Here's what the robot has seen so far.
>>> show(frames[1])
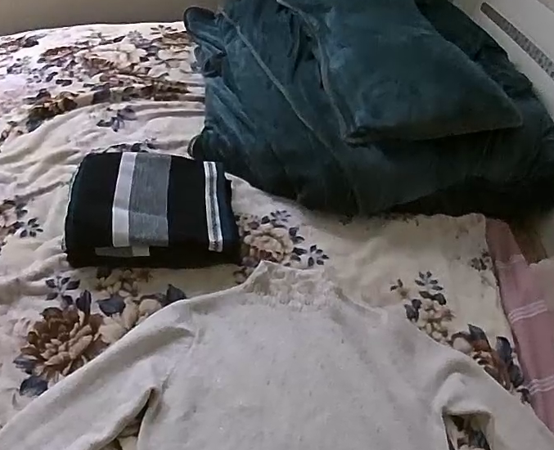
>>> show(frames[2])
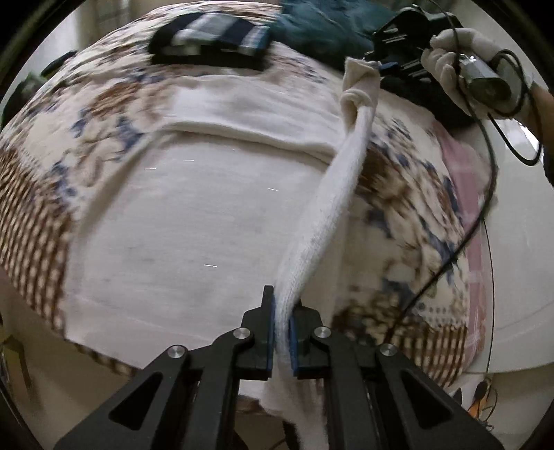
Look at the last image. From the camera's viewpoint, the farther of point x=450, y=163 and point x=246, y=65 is point x=450, y=163.
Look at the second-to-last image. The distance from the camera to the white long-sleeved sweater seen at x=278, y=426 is 26.5 inches.
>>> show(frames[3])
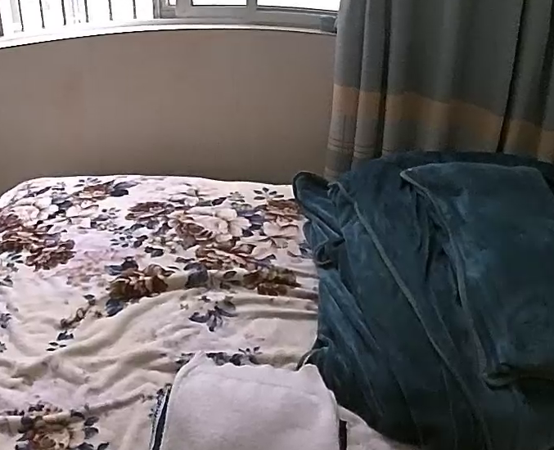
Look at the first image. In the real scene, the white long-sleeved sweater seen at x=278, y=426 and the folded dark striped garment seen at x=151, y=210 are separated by 17.1 inches, point to point.
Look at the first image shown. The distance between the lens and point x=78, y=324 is 30.9 inches.
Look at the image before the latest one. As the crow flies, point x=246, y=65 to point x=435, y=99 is 25.1 inches.
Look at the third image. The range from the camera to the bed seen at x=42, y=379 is 33.2 inches.
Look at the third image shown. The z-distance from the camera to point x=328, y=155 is 68.1 inches.
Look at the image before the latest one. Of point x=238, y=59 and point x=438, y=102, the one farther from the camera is point x=438, y=102.
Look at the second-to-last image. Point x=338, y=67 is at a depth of 17.8 inches.
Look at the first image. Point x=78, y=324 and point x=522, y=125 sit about 40.5 inches from each other.
